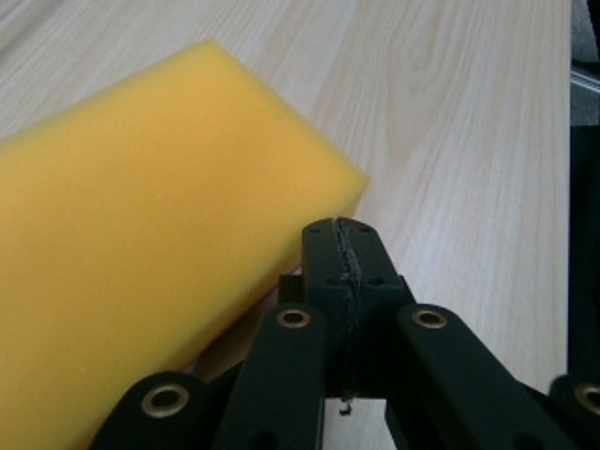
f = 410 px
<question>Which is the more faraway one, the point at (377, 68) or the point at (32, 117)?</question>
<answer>point at (377, 68)</answer>
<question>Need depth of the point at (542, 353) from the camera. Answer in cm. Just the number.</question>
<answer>13.1</answer>
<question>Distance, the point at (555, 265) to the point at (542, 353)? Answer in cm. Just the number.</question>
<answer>3.4</answer>
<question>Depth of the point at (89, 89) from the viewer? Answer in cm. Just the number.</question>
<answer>14.7</answer>
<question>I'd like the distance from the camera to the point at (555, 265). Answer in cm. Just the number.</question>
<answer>14.7</answer>
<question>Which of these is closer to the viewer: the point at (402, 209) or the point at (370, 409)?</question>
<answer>point at (370, 409)</answer>
